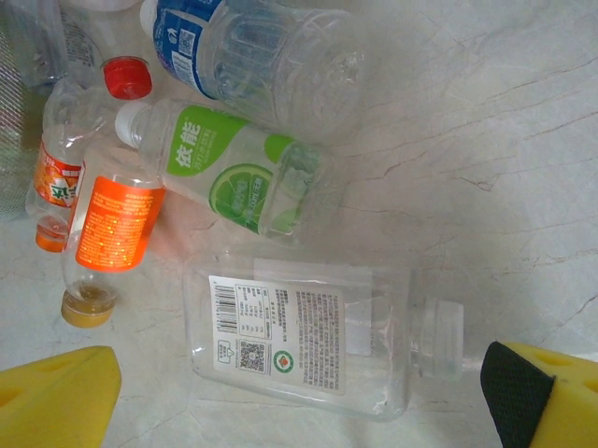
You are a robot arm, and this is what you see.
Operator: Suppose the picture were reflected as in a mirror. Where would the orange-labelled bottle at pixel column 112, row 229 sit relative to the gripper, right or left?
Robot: Right
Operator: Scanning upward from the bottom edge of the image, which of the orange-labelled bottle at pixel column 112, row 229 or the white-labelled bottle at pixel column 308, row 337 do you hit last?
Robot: The orange-labelled bottle
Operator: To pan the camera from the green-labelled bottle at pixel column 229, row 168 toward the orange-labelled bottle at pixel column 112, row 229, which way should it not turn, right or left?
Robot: Right
